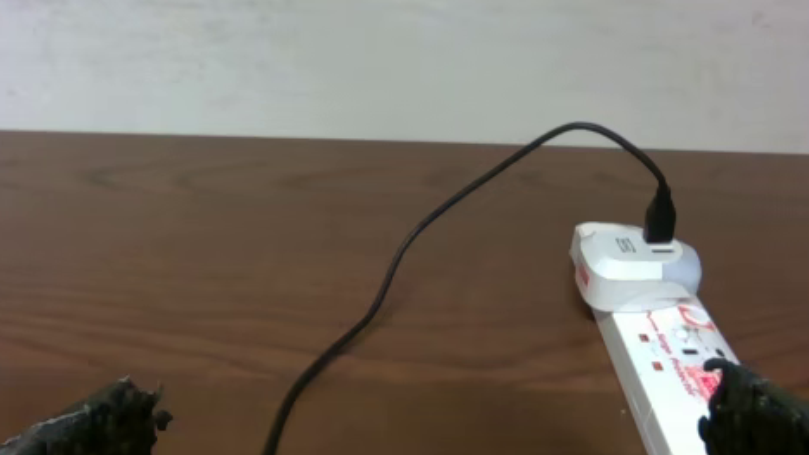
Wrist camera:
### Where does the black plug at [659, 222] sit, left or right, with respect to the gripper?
Easy: right.

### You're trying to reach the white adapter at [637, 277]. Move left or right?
right

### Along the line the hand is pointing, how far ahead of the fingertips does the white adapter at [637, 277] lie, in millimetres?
Roughly 218mm.

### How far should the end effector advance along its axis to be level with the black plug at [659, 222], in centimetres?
24.0cm or so.

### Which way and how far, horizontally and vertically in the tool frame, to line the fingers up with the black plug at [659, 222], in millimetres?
Shift 148mm right and 69mm down.

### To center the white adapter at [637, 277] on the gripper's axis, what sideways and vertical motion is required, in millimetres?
Move the gripper 130mm right and 94mm down.

